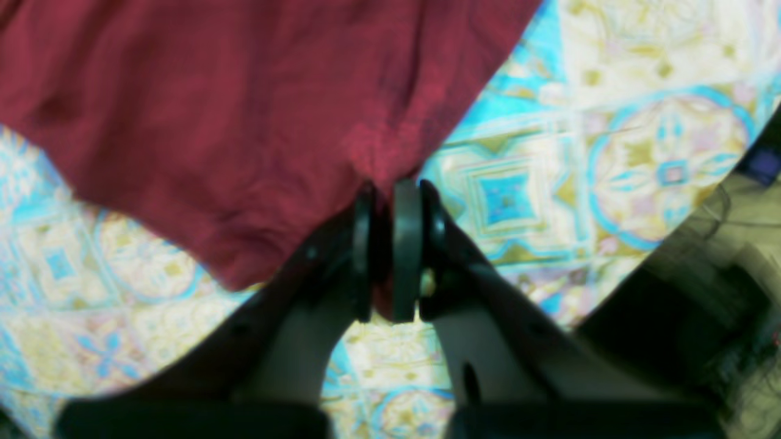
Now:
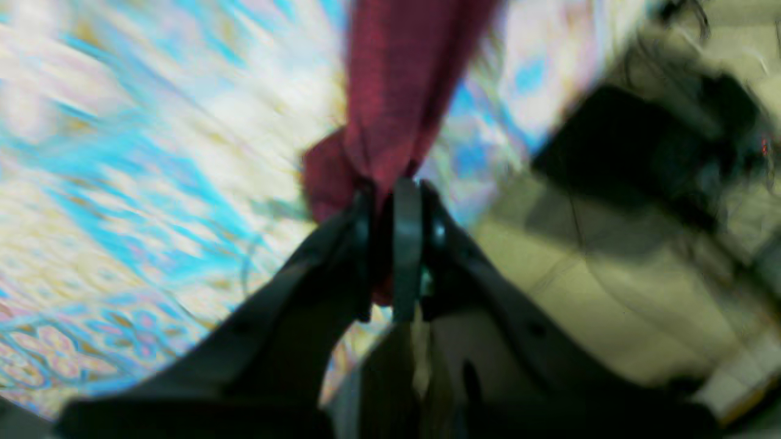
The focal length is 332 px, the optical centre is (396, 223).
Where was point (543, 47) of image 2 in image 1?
[562, 303]
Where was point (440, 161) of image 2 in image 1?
hidden
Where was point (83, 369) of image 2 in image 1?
out of view
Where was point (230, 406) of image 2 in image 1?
on the gripper
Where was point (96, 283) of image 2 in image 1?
hidden
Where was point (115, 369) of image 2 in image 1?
out of view
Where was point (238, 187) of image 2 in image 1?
[356, 340]
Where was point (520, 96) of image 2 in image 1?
hidden
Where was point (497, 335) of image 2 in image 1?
on the gripper
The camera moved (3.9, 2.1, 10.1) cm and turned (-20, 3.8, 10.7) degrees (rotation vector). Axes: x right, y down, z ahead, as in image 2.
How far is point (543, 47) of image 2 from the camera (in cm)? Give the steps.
Same point in image 1: (562, 303)
Lens distortion: small
Corrected for the turn = (562, 303) rotated by (20, -3.8, -10.7) degrees = (535, 156)
Disparity in y = 156 - 47 = 109 px
Pixels from centre = 156 - 223 = -67 px
Depth = (focal length * move down - pixels from centre * move ahead) / disparity = (332 * 2.1 - (-67) * 10.1) / 109 = (697.2 - (-676.7)) / 109 = 1373.9 / 109 = 12.6 cm
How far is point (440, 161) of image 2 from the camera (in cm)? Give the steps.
Same point in image 1: hidden, so can't triangulate
Depth by eye ≈ 15.1 cm
